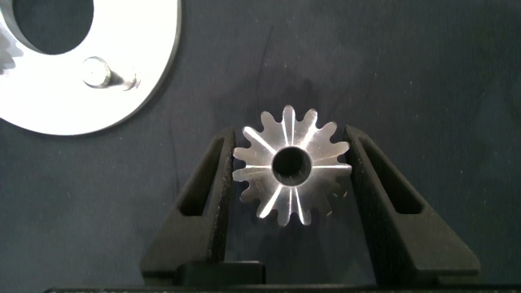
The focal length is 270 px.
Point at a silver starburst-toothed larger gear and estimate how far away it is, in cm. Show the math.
Location: (304, 168)
Edge pixels: (287, 106), (294, 211)
Size in the image = √((294 - 287)² + (211 - 106)²) = 105 px
Real size ≈ 4.4 cm
Depth = focal length × real size / size in the image = 270 × 4.4 / 105 = 11.3 cm
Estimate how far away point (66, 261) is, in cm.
17.0
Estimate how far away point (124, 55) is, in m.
0.142
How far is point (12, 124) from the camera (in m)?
0.157
